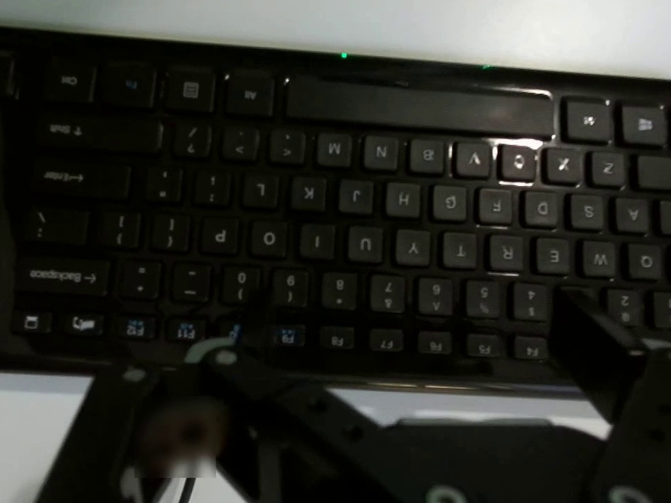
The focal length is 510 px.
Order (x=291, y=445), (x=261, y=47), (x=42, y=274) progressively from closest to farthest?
(x=291, y=445)
(x=42, y=274)
(x=261, y=47)

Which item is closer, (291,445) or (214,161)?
(291,445)

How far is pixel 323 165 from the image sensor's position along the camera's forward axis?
0.205 metres

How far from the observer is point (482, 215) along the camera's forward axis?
0.209 meters

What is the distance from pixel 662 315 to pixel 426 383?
0.099m

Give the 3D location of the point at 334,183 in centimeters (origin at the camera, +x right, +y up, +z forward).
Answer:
(-0.1, 2.8, 20.7)

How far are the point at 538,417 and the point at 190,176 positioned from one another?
0.177 m

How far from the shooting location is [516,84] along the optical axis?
22.1cm

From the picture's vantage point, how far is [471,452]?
0.089 meters

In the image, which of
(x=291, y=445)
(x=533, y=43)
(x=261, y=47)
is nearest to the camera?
(x=291, y=445)

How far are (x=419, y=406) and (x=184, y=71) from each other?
0.171m

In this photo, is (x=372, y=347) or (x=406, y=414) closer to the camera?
(x=372, y=347)

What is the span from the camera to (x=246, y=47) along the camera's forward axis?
21.5 centimetres

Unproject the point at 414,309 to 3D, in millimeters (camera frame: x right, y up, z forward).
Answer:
(31, -23, 202)

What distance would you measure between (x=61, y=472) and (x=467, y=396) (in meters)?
0.175

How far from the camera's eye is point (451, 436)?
0.306 ft

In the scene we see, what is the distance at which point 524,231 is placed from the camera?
0.694 feet

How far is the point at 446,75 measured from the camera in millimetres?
219

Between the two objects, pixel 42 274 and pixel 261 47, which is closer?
pixel 42 274

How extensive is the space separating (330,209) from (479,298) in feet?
0.224

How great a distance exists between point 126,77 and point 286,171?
75 mm

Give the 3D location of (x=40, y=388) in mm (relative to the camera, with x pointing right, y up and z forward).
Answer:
(-122, -56, 206)

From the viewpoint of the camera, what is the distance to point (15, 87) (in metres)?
0.199
